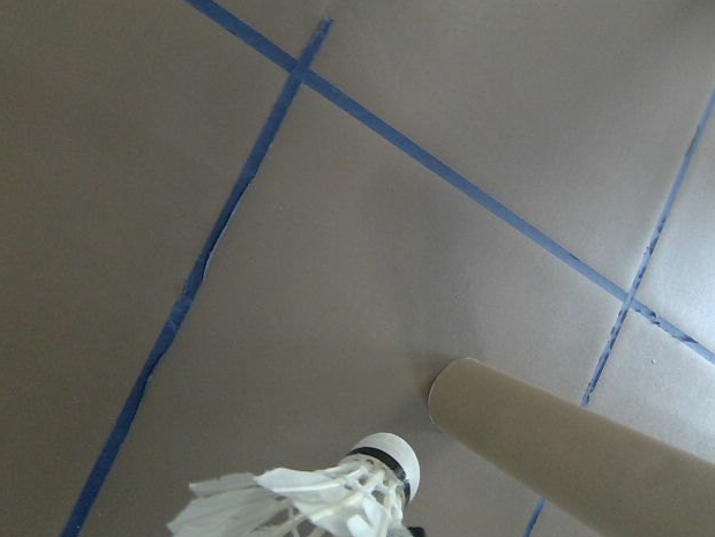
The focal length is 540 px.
Depth comparison of point x=213, y=368 and point x=552, y=276: the farther is point x=552, y=276.
Comparing point x=324, y=372 and point x=671, y=312, the smaller distance from the camera belongs to point x=324, y=372.
For point x=212, y=207 versus point x=481, y=325, closer to the camera is point x=212, y=207.
The distance separating point x=552, y=276 and point x=671, y=312 is roughly 18.9 cm.
The estimated depth of point x=181, y=420 from the camera is 35.1 cm.
